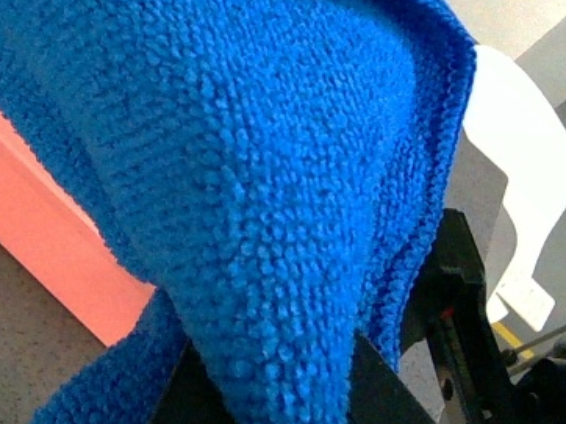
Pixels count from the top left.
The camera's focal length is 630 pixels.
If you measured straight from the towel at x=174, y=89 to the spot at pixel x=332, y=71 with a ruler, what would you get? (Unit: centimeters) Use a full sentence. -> Measured in 3D, the distance from the towel at x=174, y=89 to the spot at pixel x=332, y=71 is 2.8 cm.
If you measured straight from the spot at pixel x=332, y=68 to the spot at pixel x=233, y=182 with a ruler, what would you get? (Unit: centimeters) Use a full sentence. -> Measured in 3D, the distance from the spot at pixel x=332, y=68 to the spot at pixel x=233, y=182 is 3.1 cm.
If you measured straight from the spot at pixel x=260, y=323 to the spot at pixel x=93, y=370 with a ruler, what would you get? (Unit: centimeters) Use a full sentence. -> Measured in 3D, the distance from the spot at pixel x=260, y=323 to the spot at pixel x=93, y=370 is 3.1 cm.
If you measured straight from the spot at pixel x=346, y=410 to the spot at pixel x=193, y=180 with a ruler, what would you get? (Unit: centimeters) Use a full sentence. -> Measured in 3D, the distance from the spot at pixel x=346, y=410 to the spot at pixel x=193, y=180 is 3.1 cm.
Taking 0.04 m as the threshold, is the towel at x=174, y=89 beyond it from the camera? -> Yes
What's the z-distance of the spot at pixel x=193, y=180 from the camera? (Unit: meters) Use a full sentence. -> From the viewpoint of this photo, the spot at pixel x=193, y=180 is 0.072 m away.
